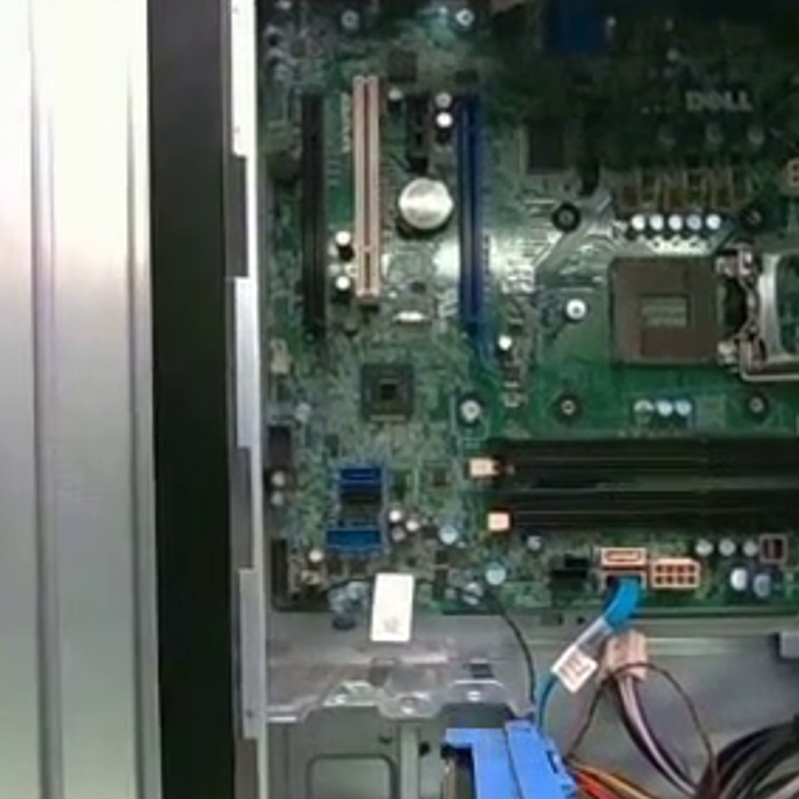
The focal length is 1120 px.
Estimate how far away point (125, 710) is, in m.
0.458
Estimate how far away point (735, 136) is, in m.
0.440
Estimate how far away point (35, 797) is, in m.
0.458
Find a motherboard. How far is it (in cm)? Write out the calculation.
Location: (585, 292)
Edge pixels: (580, 18), (587, 600)
Size in pixels = √((587 - 580)² + (600 - 18)²) = 582 px
Real size ≈ 22.7 cm
Distance = focal length · real size / size in pixels = 1120 · 22.7 / 582 = 43.7 cm
